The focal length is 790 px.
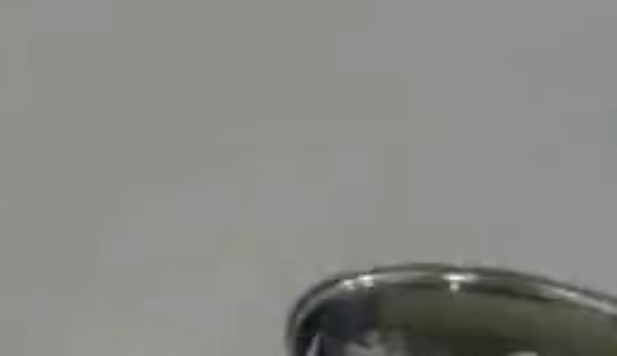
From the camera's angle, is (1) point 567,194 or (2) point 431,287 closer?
(2) point 431,287

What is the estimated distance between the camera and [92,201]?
70.5 cm

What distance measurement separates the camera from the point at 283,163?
721mm

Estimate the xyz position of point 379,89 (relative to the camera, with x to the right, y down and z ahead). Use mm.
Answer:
(57, -75, 712)

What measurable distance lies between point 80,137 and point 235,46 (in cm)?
15.8

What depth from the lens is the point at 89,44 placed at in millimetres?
662

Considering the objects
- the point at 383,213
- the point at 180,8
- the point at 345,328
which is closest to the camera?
the point at 345,328

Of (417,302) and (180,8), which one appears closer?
(417,302)

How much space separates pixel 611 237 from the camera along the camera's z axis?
79.3 cm

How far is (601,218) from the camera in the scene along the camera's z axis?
785 mm

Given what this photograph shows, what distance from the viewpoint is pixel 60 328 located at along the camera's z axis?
29.13 inches

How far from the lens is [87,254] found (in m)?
0.72

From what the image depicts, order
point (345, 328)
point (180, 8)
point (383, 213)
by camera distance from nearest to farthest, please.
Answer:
point (345, 328) < point (180, 8) < point (383, 213)

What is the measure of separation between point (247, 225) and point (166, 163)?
0.314 feet

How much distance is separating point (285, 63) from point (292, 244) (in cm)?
16.9

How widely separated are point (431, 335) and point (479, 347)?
3.5 centimetres

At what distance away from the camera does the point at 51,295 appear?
72.8 cm

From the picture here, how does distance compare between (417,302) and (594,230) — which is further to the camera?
(594,230)

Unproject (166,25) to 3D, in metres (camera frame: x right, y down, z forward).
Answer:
(-0.122, -0.129, 0.667)

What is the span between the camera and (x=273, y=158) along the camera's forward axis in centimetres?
71.8

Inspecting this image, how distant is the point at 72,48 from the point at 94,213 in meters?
0.15

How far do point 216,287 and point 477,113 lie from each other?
0.28 meters

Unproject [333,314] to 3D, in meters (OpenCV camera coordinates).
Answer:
(0.014, 0.088, 0.511)
